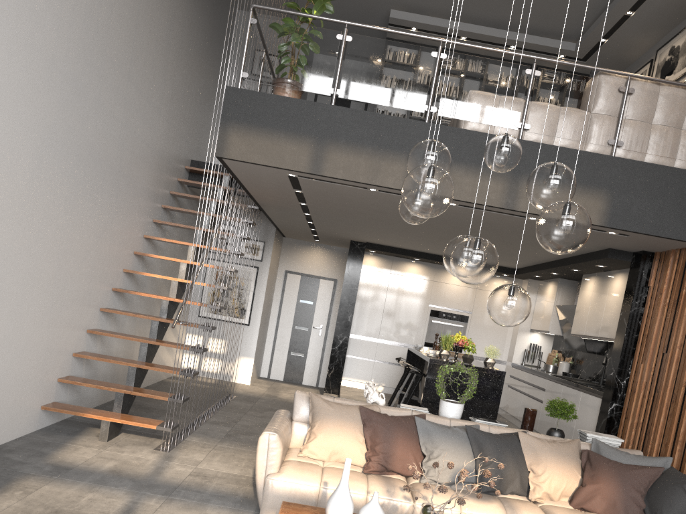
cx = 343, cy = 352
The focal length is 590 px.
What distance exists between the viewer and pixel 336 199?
239 inches

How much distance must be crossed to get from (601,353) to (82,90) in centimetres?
671

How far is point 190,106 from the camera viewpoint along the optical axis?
25.9 ft

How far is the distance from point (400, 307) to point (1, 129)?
22.3ft

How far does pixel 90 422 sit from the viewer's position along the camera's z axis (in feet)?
19.0

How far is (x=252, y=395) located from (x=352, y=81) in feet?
16.6

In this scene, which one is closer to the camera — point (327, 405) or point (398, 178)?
point (327, 405)

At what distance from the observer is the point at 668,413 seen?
522cm

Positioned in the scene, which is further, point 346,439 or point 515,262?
point 515,262

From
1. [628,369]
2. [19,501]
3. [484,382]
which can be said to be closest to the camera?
[19,501]

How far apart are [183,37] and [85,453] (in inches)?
206

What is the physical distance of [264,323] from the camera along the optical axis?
10.3 m

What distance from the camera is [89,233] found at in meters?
5.58

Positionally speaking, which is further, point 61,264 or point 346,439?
point 61,264

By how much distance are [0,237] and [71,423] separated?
2.10 m

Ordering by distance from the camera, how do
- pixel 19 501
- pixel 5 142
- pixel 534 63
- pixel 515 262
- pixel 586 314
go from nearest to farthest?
pixel 19 501 < pixel 5 142 < pixel 534 63 < pixel 586 314 < pixel 515 262

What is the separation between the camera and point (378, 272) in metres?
9.84

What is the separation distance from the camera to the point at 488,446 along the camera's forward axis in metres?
4.48

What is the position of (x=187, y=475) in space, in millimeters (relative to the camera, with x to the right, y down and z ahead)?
(-1253, 996, 4737)

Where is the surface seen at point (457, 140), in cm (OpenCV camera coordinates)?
(98, -182, 505)

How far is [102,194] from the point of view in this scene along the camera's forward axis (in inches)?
225

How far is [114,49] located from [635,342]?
19.0ft

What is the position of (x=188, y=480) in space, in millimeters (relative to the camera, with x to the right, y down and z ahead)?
(-1219, 1010, 4628)
